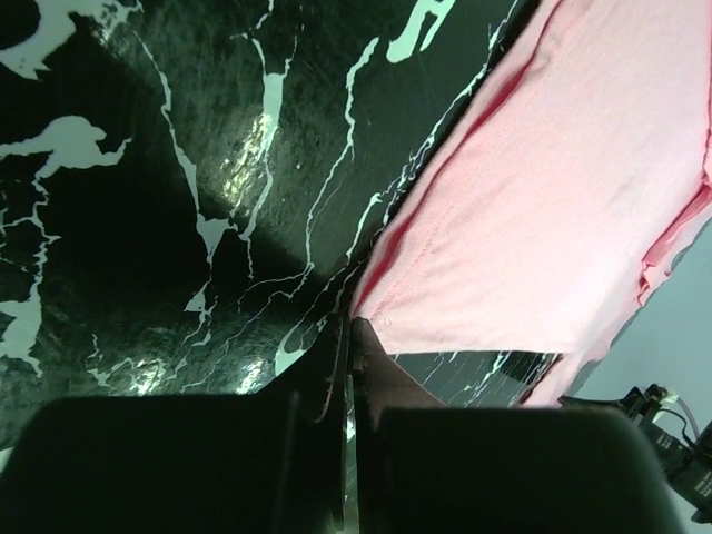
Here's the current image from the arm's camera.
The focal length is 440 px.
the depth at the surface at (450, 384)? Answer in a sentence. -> Seen from the camera, the surface at (450, 384) lies at a depth of 11.0 in.
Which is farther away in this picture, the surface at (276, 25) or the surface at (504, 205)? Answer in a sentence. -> Of the surface at (276, 25) and the surface at (504, 205), the one farther from the camera is the surface at (504, 205).
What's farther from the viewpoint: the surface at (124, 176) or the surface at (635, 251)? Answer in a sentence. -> For the surface at (124, 176) versus the surface at (635, 251), the deeper object is the surface at (635, 251).
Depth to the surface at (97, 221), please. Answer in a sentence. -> Measured from the camera, the surface at (97, 221) is 3.3 in away.
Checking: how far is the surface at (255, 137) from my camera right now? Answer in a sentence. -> Measured from the camera, the surface at (255, 137) is 3.7 in away.
